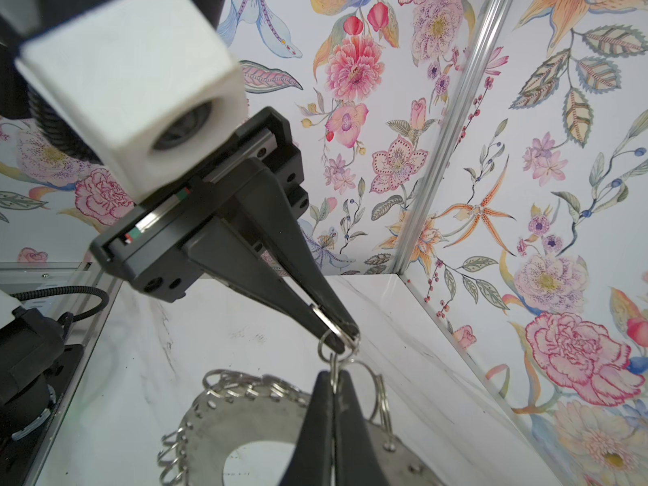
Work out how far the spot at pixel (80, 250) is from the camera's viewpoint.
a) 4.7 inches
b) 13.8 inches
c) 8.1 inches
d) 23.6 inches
d) 23.6 inches
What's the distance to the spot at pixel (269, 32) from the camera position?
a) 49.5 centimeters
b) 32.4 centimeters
a) 49.5 centimeters
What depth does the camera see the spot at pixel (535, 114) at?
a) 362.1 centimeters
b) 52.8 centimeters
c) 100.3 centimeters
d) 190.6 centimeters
b) 52.8 centimeters
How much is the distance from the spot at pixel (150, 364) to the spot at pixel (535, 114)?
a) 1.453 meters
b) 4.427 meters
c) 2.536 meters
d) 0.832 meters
d) 0.832 meters
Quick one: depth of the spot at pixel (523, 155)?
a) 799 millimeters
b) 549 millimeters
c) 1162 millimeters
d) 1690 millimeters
b) 549 millimeters
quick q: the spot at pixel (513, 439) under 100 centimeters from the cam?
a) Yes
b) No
a) Yes
